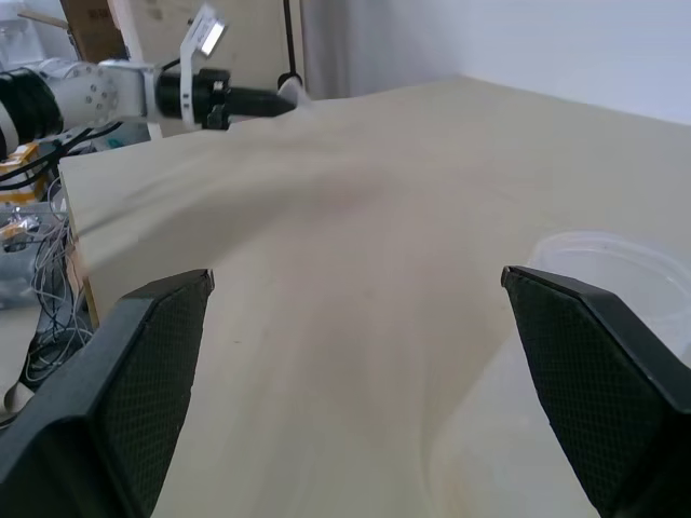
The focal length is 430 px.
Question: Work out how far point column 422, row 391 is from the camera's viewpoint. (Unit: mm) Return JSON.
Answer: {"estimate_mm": 238}

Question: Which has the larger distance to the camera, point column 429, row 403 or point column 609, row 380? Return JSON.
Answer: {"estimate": "point column 429, row 403"}

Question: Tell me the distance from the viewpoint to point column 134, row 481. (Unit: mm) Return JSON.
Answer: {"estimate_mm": 63}

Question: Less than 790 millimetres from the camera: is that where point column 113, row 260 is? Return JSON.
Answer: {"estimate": true}

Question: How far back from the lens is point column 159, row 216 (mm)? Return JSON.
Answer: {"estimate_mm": 433}

